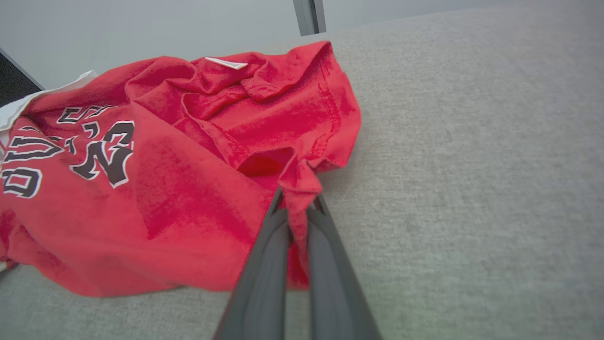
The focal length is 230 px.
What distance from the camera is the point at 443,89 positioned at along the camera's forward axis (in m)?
0.152

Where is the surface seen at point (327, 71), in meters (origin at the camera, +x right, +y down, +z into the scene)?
(0.021, -0.073, 0.175)

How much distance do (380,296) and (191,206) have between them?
98mm

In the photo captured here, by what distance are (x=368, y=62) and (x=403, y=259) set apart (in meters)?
0.163

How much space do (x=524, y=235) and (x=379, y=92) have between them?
0.378 ft

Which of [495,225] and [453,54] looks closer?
[495,225]

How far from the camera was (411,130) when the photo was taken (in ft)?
0.441

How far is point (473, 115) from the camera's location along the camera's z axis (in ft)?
0.436

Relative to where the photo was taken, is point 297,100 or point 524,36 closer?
point 297,100

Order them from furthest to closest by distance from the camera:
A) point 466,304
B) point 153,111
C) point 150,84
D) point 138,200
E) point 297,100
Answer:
point 150,84 → point 153,111 → point 297,100 → point 138,200 → point 466,304

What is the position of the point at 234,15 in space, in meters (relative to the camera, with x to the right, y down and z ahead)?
(-0.154, -0.358, 0.535)

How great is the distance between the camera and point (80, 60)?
0.680 m

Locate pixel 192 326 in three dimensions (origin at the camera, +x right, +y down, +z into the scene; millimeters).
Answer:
(-46, 69, 97)

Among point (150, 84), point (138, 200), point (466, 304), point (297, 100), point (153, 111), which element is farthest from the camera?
point (150, 84)

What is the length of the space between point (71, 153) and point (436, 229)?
10.58 inches

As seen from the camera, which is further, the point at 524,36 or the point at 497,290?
the point at 524,36

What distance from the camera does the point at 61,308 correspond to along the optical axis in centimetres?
11.5

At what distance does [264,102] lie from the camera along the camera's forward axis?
0.584 ft

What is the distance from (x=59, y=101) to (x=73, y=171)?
12.7cm

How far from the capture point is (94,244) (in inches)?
4.17

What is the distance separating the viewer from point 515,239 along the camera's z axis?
90 mm

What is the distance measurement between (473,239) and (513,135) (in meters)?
0.069

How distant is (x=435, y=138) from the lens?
0.418ft
